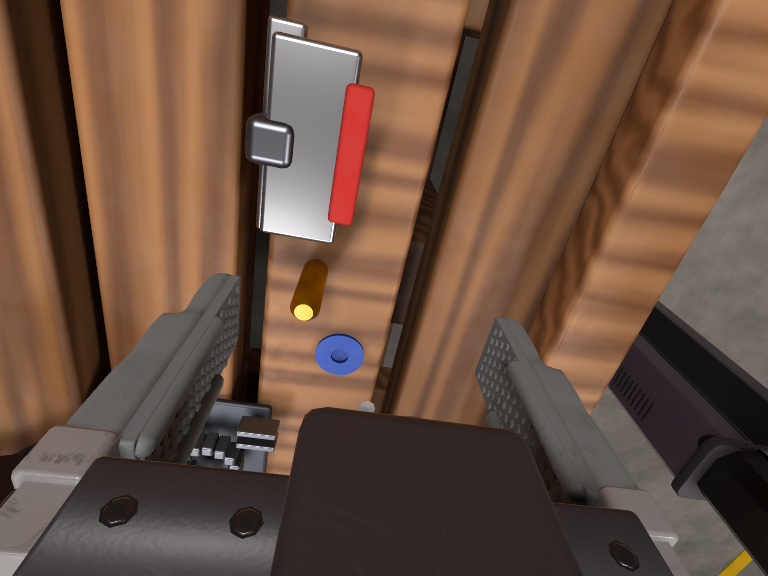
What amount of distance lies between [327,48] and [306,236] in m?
0.132

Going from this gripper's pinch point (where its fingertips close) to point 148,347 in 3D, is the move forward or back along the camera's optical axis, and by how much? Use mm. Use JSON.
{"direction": "back", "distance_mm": 54}

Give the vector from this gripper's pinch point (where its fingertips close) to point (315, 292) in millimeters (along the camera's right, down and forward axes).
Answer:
(-53, -11, 202)

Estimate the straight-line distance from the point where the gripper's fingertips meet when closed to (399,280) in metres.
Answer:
0.275

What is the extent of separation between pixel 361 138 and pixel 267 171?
0.243 ft

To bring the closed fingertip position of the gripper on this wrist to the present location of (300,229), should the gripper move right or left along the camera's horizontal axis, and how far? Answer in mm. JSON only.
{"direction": "left", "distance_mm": 59}

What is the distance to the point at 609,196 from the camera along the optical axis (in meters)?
0.350

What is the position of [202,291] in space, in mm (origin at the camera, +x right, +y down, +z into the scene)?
(-58, 1, 131)

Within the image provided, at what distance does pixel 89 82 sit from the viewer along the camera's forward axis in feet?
1.100

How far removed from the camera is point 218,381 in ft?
0.425

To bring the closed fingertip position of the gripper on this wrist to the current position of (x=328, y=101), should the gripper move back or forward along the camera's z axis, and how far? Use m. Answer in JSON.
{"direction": "forward", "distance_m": 0.124}

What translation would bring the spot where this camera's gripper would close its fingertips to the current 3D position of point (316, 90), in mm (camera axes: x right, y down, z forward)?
(-39, -149, 121)

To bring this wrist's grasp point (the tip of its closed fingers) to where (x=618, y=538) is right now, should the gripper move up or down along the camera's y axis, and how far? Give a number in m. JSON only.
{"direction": "down", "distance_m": 0.028}

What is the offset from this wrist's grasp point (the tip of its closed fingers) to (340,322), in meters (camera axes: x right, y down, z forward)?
(-0.041, 0.023, 0.293)

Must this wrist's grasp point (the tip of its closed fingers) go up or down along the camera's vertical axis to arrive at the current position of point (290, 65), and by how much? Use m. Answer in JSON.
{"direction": "up", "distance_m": 0.162}

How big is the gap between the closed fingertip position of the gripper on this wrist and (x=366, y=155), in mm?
249

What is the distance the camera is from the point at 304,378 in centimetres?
48.6

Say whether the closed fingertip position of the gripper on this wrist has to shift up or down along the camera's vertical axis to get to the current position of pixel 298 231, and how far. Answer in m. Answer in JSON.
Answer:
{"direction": "up", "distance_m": 0.060}

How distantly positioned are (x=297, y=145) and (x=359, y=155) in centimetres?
4.5

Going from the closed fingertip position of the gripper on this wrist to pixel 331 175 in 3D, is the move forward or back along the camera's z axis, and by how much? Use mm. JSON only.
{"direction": "forward", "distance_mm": 148}
